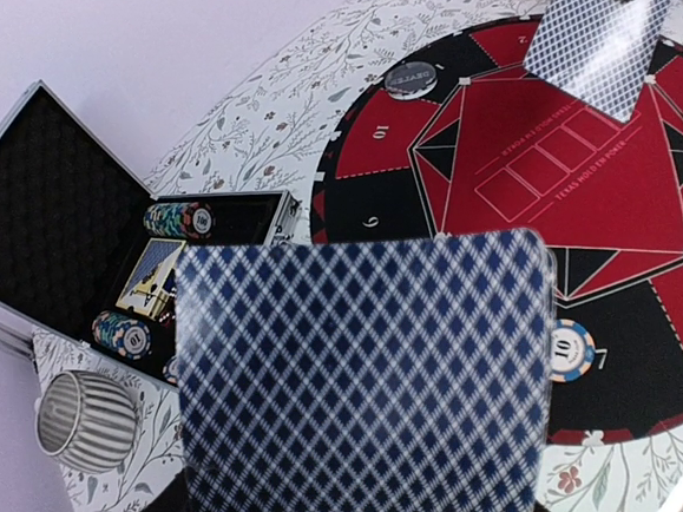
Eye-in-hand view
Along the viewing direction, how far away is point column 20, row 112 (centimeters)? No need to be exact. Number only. 28
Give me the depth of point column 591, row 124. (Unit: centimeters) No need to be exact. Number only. 31
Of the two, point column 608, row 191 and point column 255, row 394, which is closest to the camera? point column 255, row 394
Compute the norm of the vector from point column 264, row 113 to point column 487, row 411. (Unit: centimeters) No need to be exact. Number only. 52
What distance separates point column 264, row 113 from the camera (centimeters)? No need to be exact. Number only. 52
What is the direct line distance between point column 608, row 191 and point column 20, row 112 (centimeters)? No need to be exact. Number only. 53
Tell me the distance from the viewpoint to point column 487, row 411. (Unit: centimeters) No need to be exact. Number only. 6
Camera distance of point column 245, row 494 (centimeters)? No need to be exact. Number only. 6
